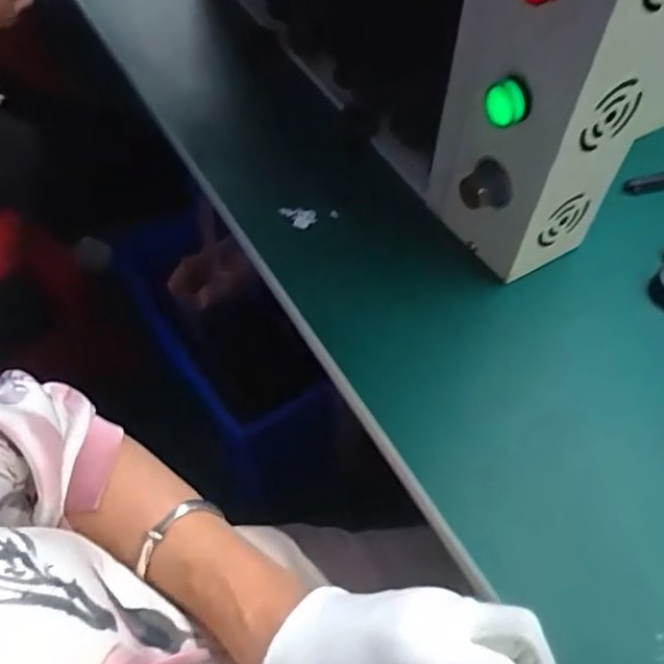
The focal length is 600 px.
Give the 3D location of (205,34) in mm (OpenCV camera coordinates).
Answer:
(-132, -311, 641)

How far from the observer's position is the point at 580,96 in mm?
349

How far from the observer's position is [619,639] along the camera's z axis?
47.3 centimetres

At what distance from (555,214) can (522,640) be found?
29.2cm

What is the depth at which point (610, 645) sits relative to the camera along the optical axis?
0.476m

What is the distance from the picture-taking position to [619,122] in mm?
389

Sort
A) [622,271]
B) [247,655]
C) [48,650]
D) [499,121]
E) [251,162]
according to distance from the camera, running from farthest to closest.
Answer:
[251,162] > [622,271] > [499,121] > [247,655] > [48,650]

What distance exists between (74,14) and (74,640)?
2.378ft

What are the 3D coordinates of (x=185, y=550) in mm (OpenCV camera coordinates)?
(-82, 123, 331)

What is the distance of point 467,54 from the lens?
41.4 cm

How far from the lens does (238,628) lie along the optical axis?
301mm

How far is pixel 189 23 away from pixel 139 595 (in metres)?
0.569

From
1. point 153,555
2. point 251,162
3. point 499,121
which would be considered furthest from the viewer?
point 251,162

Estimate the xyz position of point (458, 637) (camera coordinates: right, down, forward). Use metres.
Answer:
(0.058, 0.141, 0.269)

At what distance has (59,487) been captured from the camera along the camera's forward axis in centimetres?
35.7

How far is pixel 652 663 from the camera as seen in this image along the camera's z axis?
1.490ft

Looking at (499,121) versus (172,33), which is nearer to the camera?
(499,121)

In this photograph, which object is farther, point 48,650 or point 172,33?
point 172,33

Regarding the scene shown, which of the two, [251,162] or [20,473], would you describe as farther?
[251,162]

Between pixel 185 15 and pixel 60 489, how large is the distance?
52.0 centimetres

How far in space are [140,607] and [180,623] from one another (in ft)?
0.078

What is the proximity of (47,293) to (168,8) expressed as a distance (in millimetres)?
541

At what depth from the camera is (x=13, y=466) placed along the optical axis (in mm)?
341
